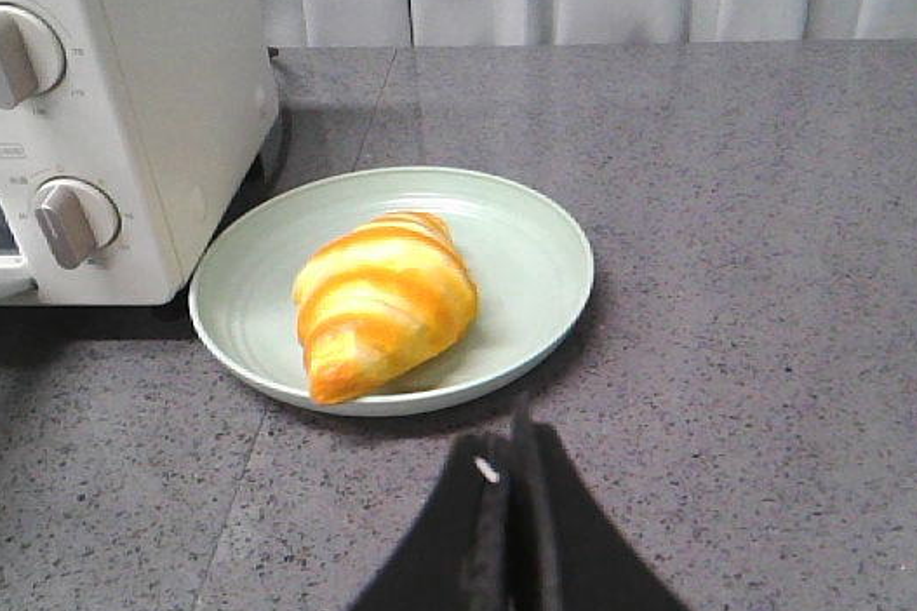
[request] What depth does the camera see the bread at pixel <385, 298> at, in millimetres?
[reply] It's about 355 millimetres away.
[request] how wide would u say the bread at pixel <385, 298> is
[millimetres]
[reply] I'd estimate 78 millimetres.
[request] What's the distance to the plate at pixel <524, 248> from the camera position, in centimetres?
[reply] Around 46.1 centimetres.
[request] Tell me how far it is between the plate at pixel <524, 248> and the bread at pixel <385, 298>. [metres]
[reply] Around 0.124 metres.
